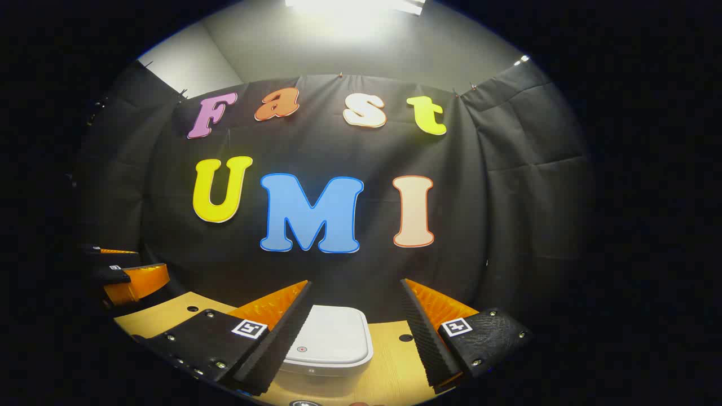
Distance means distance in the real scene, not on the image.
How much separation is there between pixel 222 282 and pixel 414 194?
0.845 metres

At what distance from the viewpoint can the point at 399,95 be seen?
70.8 cm

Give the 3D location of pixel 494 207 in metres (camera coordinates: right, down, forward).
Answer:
(0.622, 0.000, 0.647)

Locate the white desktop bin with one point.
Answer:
[333,339]

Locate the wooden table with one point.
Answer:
[395, 366]

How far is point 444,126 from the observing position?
2.385 feet

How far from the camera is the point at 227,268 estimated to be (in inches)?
20.38

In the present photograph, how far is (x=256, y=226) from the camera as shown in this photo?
54.6 cm

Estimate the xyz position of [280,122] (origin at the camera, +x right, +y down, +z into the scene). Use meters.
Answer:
(-0.296, -0.375, 0.589)

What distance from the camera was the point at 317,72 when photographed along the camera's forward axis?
66.7cm

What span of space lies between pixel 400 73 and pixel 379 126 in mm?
536

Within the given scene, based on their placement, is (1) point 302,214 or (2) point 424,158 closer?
(1) point 302,214

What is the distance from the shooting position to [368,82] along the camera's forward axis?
68.7cm

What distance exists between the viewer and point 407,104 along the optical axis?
707mm

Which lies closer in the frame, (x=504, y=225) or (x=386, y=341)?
(x=386, y=341)

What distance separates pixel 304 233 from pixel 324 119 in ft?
1.592

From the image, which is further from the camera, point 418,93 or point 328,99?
point 418,93

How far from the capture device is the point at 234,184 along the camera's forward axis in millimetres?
543

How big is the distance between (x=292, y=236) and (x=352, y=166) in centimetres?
33.7

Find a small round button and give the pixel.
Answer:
[302,349]
